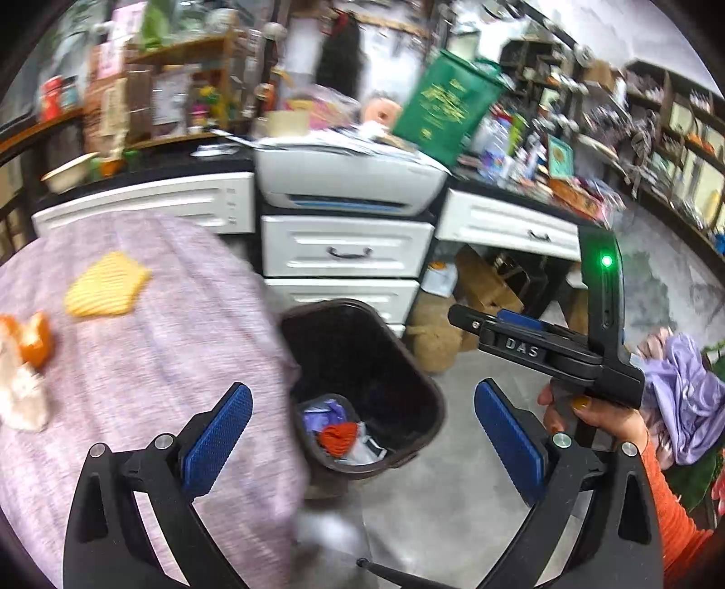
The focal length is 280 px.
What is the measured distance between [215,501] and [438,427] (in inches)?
11.87

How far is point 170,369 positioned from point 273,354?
84 mm

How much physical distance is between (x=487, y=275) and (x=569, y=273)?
0.47m

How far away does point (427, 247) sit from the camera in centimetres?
73.7

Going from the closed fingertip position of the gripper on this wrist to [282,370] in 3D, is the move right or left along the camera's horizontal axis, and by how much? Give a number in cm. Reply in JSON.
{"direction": "left", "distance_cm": 6.0}

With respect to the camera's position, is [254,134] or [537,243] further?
[537,243]

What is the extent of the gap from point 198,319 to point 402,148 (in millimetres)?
571

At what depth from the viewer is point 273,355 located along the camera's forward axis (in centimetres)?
20.1

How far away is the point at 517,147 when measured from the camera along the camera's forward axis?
843 mm

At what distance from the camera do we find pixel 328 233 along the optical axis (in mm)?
650

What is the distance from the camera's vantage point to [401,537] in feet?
1.95

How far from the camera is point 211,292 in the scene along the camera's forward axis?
238 mm

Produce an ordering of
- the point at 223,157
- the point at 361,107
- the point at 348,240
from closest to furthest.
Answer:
the point at 223,157 → the point at 348,240 → the point at 361,107

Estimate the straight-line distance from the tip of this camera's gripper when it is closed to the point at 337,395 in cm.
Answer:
57.9

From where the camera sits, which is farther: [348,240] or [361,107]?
[361,107]

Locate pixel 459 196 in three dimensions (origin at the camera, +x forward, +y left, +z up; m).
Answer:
(0.645, -0.245, 0.274)

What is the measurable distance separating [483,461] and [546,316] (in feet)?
3.10

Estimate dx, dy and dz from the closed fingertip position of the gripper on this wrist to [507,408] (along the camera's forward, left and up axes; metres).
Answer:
(-0.047, -0.051, -0.002)

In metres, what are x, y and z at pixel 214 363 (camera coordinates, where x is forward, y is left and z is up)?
(0.184, 0.112, -0.044)

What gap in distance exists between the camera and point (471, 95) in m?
0.51

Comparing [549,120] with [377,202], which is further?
[549,120]

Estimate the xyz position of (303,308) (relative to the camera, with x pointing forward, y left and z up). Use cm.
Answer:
(48.3, 10.6, -0.8)

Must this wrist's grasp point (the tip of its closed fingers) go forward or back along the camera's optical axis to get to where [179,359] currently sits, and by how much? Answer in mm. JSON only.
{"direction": "forward", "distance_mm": 48}

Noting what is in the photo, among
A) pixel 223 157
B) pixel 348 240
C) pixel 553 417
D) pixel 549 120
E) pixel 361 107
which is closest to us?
pixel 553 417

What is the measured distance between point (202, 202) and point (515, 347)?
62.9cm

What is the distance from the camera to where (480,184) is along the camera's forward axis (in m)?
0.63

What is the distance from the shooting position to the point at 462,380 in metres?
1.07
